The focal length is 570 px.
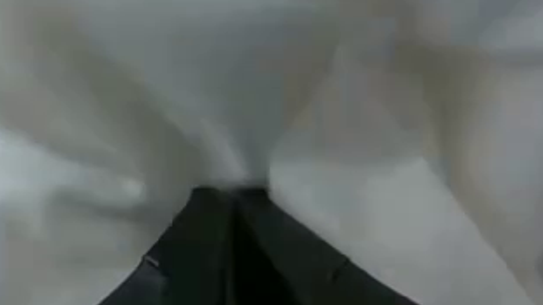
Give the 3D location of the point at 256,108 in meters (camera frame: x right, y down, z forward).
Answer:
(-0.003, -0.009, 0.118)

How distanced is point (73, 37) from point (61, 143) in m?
0.02

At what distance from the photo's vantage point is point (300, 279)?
0.233 ft

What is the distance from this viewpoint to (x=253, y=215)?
0.09 meters

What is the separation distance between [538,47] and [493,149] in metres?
0.03

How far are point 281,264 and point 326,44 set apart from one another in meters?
0.06

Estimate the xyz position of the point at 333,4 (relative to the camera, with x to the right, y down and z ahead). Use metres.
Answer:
(0.012, -0.030, 0.117)

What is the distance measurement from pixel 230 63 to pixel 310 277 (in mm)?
56

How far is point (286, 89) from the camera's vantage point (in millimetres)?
120

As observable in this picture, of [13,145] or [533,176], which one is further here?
[533,176]

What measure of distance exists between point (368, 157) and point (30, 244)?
0.07 meters

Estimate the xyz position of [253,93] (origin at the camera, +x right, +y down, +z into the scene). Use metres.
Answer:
(-0.004, -0.012, 0.117)

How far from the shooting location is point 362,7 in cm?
12.1

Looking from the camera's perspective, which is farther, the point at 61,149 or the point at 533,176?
the point at 533,176

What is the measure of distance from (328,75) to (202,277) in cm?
6.7

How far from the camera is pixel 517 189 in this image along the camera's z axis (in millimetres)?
141

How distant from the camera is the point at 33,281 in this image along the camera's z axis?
0.344 ft

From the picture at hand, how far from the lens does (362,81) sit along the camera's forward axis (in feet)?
0.42

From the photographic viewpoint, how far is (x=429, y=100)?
0.450 feet

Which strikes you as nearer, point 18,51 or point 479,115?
point 18,51

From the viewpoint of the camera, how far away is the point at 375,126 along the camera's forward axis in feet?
0.42
